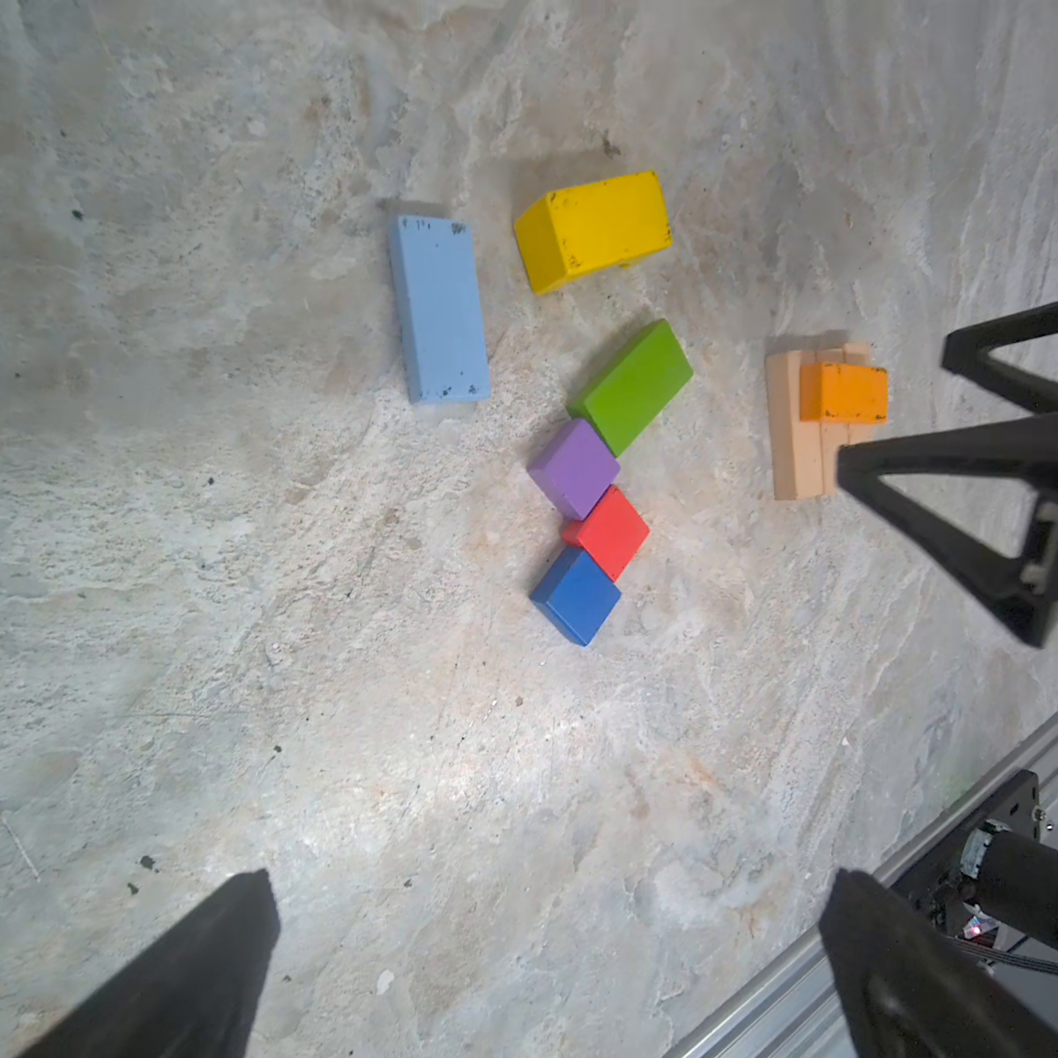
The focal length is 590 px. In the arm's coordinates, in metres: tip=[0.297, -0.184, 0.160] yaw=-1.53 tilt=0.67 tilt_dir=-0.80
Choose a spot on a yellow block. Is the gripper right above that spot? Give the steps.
Yellow block: pixel (594, 226)
Spot straight below the gripper: (340, 694)
Offset right in the image: about 0.092 m
Offset up in the image: about 0.170 m
Image right, in the arm's axes = (cos(yaw), sin(yaw)) = (cos(-1.53), sin(-1.53)) = (0.041, -0.999)
Image up, in the arm's axes = (-sin(yaw), cos(yaw)) = (0.999, 0.041)
Move = offset right * image right + offset up * image up = 0.092 * (0.041, -0.999) + 0.170 * (0.999, 0.041) = (0.174, -0.085) m
New position = tip + move = (0.297, -0.184) + (0.174, -0.085) = (0.471, -0.269) m
Length of the move = sqrt(0.174^2 + (-0.085)^2) = 0.194 m
Lined up (within 0.02 m)? 0.194 >= 0.02, so no
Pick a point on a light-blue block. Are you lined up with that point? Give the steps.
Light-blue block: pixel (435, 280)
Spot straight below the gripper: (340, 694)
Offset right in the image: about 0.032 m
Offset up in the image: about 0.144 m
Image right, in the arm's axes = (cos(yaw), sin(yaw)) = (cos(-1.53), sin(-1.53)) = (0.041, -0.999)
Image up, in the arm's axes = (-sin(yaw), cos(yaw)) = (0.999, 0.041)
Move = offset right * image right + offset up * image up = 0.032 * (0.041, -0.999) + 0.144 * (0.999, 0.041) = (0.145, -0.026) m
New position = tip + move = (0.297, -0.184) + (0.145, -0.026) = (0.442, -0.210) m
Length of the move = sqrt(0.145^2 + (-0.026)^2) = 0.147 m
Lined up (within 0.02 m)? 0.147 >= 0.02, so no
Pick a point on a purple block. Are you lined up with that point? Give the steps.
Purple block: pixel (577, 468)
Spot straight below the gripper: (340, 694)
Offset right in the image: about 0.094 m
Offset up in the image: about 0.083 m
Image right, in the arm's axes = (cos(yaw), sin(yaw)) = (cos(-1.53), sin(-1.53)) = (0.041, -0.999)
Image up, in the arm's axes = (-sin(yaw), cos(yaw)) = (0.999, 0.041)
Move = offset right * image right + offset up * image up = 0.094 * (0.041, -0.999) + 0.083 * (0.999, 0.041) = (0.087, -0.091) m
New position = tip + move = (0.297, -0.184) + (0.087, -0.091) = (0.384, -0.275) m
Length of the move = sqrt(0.087^2 + (-0.091)^2) = 0.126 m
Lined up (within 0.02 m)? 0.126 >= 0.02, so no
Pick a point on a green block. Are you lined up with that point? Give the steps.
Green block: pixel (647, 372)
Spot straight below the gripper: (340, 694)
Offset right in the image: about 0.132 m
Offset up in the image: about 0.126 m
Image right, in the arm's axes = (cos(yaw), sin(yaw)) = (cos(-1.53), sin(-1.53)) = (0.041, -0.999)
Image up, in the arm's axes = (-sin(yaw), cos(yaw)) = (0.999, 0.041)
Move = offset right * image right + offset up * image up = 0.132 * (0.041, -0.999) + 0.126 * (0.999, 0.041) = (0.131, -0.127) m
New position = tip + move = (0.297, -0.184) + (0.131, -0.127) = (0.428, -0.311) m
Length of the move = sqrt(0.131^2 + (-0.127)^2) = 0.182 m
Lined up (within 0.02 m)? 0.182 >= 0.02, so no
